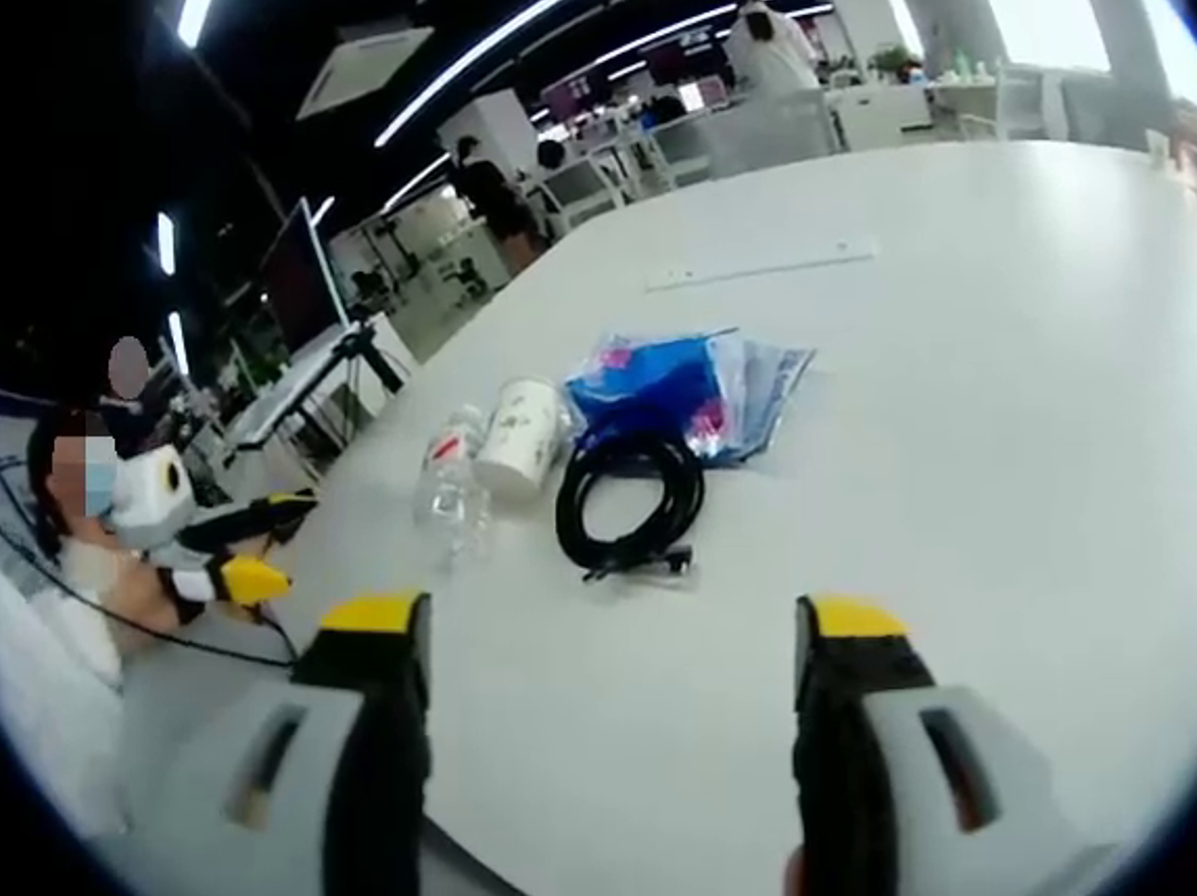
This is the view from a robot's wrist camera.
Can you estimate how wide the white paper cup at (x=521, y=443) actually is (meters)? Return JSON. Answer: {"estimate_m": 0.052}
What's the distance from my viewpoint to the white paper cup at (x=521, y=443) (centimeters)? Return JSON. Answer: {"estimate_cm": 31.5}
